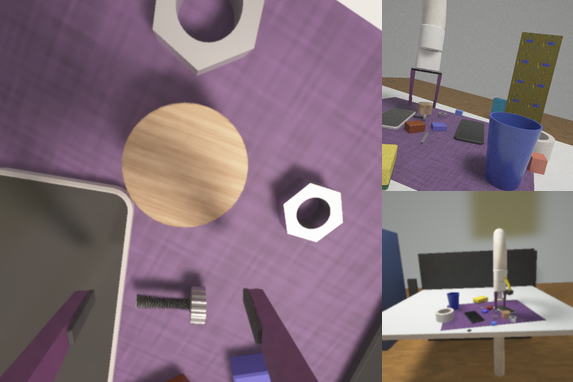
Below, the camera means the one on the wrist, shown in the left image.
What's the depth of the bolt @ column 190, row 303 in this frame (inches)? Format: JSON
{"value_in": 5.9}
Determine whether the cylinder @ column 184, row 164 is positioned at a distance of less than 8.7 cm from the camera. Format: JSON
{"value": false}
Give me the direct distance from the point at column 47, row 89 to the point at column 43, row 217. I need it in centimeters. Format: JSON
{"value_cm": 6.1}
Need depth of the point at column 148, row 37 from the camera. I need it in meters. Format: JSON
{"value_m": 0.127}
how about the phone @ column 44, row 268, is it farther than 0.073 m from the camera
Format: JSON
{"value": true}
